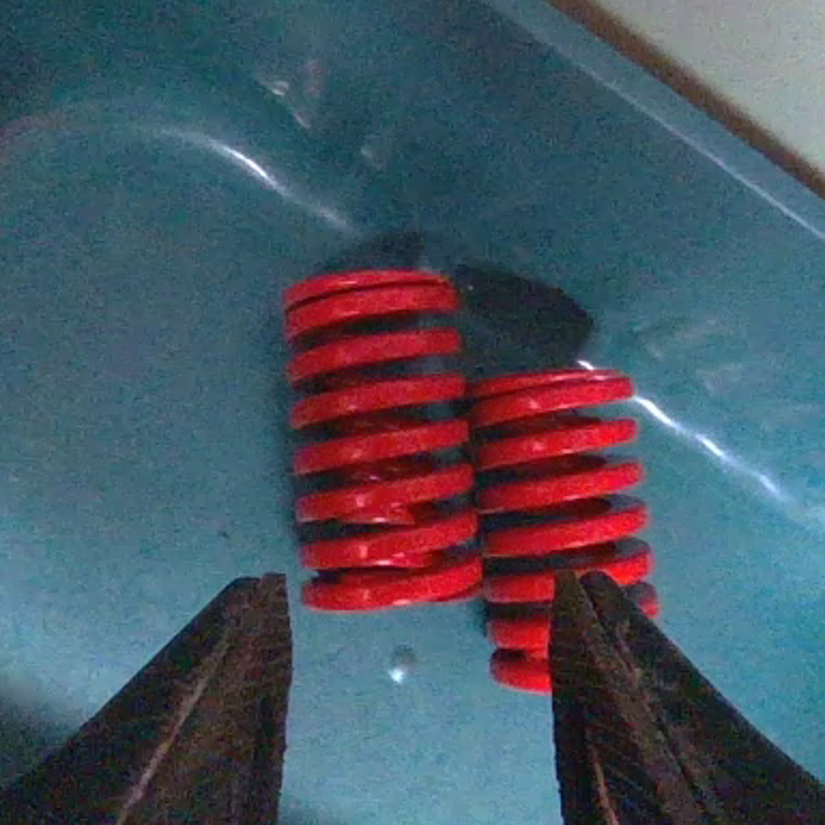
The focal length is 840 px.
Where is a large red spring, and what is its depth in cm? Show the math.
Position in the image: (385, 475)
Opposite edges: (363, 271), (395, 604)
Apparent size = √((395 − 363)² + (604 − 271)²) = 335 px
Physical size ≈ 5.2 cm
Depth = focal length × physical size ÷ apparent size = 840 × 5.2 ÷ 335 = 13.0 cm
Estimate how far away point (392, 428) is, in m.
0.131
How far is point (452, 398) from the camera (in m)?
0.140
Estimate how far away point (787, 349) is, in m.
0.138
